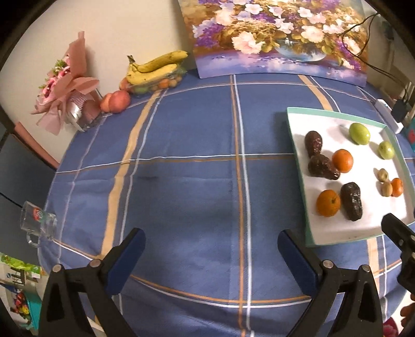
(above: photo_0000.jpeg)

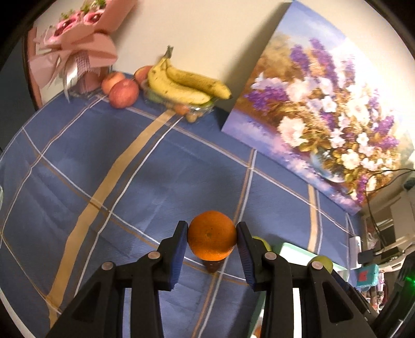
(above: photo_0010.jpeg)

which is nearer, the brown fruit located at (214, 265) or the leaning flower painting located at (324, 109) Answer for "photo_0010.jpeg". The brown fruit
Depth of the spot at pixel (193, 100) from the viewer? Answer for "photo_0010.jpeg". 31.7 cm
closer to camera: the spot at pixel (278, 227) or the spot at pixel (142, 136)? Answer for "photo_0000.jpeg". The spot at pixel (278, 227)
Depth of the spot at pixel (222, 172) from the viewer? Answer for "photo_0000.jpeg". 23.6 cm
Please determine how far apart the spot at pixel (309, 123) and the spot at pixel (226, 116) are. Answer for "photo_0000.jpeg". 16.2 cm
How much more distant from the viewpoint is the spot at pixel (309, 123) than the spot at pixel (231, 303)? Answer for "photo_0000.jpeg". 9.4 cm
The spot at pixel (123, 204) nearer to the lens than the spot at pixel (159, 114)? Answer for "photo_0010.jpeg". Yep
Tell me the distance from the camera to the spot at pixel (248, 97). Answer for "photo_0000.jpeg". 30.1 cm
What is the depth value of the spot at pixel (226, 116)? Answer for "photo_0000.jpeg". 28.7 cm
